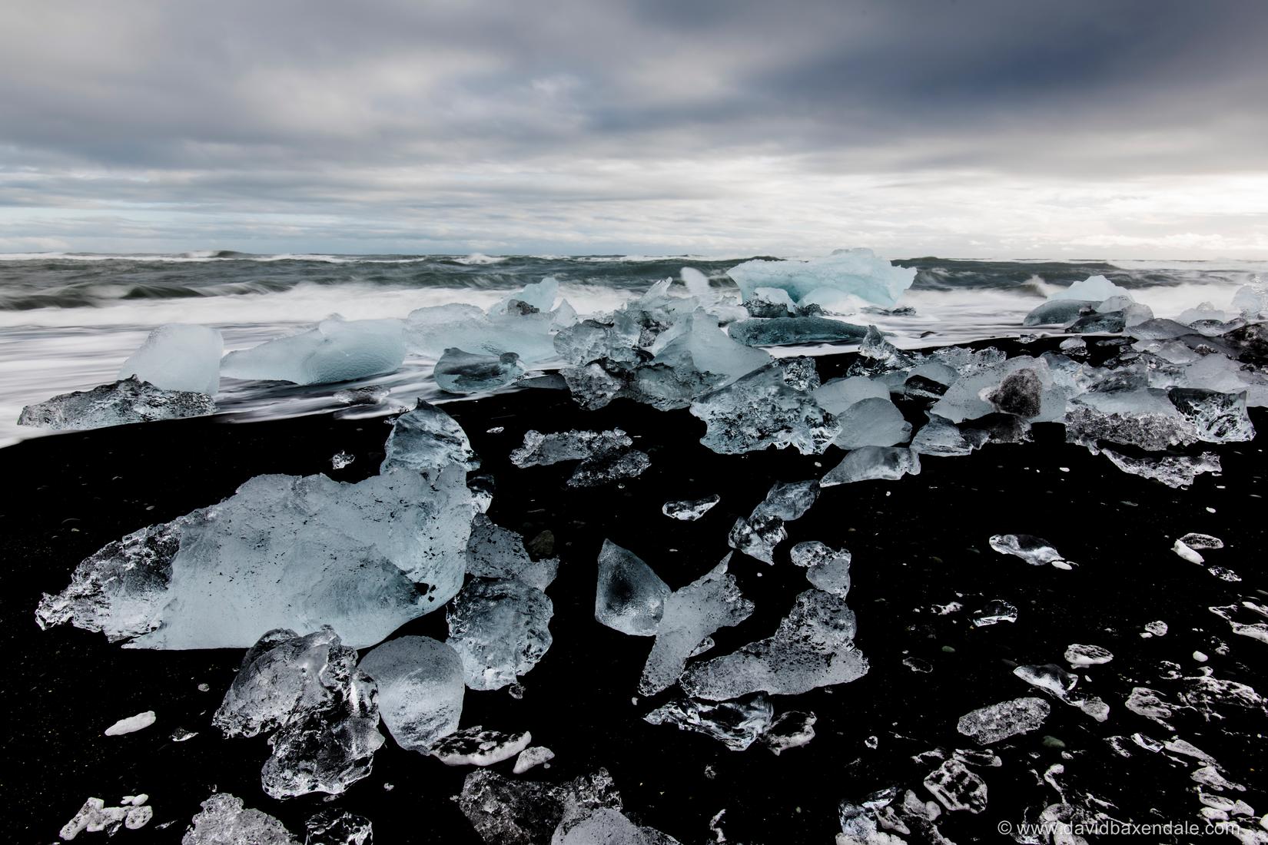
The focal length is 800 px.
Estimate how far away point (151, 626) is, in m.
2.111
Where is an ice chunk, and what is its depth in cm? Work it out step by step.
Position in the image: (279, 564)
Edges: (36, 614), (469, 530)
Apparent span = sqrt((469 - 36)^2 + (614 - 530)^2) = 441 px
Real span ≈ 120.0 cm
Depth = focal length * real span / apparent span = 800 * 120.0 / 441 = 217.7 cm
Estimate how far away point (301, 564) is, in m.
2.143
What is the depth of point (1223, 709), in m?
1.852
